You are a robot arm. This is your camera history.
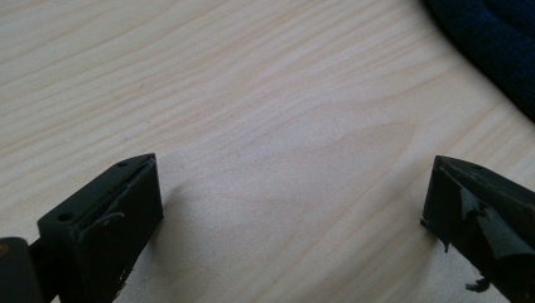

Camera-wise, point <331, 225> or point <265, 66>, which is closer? Should be point <331, 225>.
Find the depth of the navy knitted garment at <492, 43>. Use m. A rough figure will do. The navy knitted garment at <492, 43> sits about 0.13 m away.
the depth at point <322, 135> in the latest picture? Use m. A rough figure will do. 0.12 m or so.
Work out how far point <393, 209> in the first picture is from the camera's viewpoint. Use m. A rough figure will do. Estimated at 0.10 m.
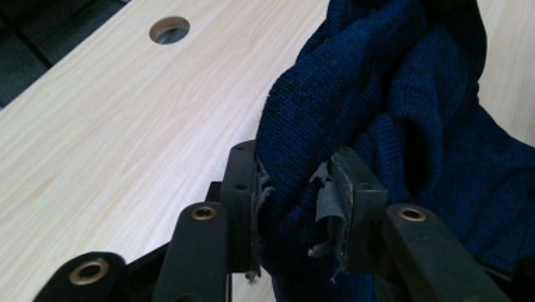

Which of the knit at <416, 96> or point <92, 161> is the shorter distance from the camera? Should be the knit at <416, 96>.
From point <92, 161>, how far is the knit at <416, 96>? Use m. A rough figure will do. I get 0.28 m.
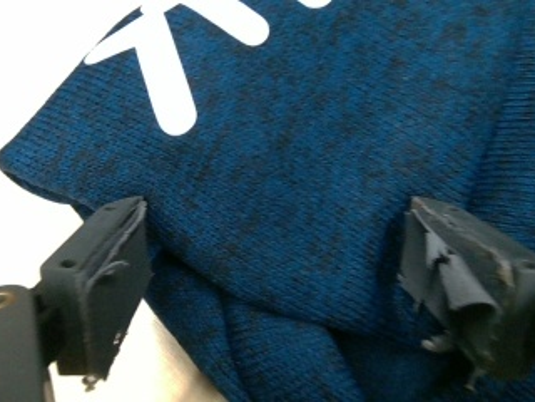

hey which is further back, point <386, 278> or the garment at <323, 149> The garment at <323, 149> is deeper.
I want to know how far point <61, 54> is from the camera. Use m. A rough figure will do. It's about 0.16 m away.
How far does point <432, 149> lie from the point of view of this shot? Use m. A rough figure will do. It's 0.12 m away.
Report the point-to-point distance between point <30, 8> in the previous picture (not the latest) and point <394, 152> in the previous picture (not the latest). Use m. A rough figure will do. It's about 1.97 m.
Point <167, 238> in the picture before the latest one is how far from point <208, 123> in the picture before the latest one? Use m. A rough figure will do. Around 0.11 m, point to point.
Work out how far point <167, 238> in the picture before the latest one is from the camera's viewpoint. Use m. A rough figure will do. 0.25 m from the camera.
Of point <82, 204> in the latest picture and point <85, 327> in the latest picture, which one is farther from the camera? I'd go with point <82, 204> in the latest picture.
